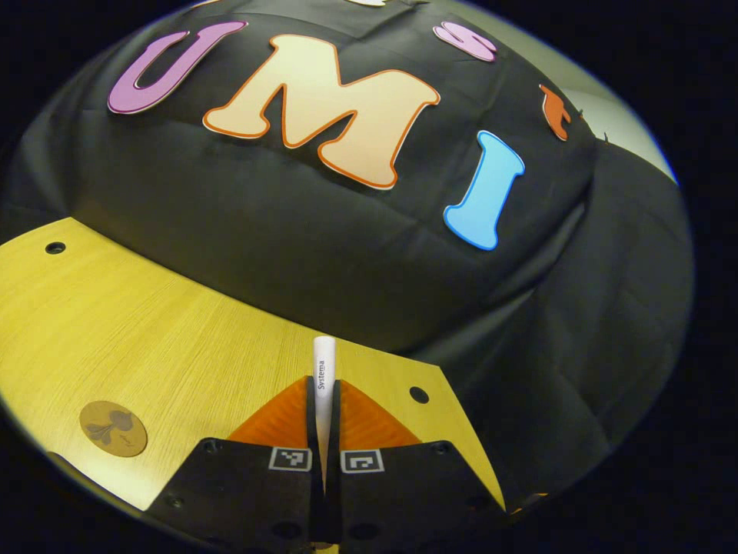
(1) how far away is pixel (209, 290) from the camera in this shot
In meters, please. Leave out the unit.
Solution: 0.446
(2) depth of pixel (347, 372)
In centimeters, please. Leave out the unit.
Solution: 47.6
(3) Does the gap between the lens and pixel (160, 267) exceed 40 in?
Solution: nope
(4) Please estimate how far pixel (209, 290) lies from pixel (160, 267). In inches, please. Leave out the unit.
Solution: 5.3
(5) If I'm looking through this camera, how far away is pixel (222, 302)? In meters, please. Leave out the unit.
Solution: 0.440
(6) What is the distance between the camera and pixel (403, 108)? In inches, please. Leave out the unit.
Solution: 13.6
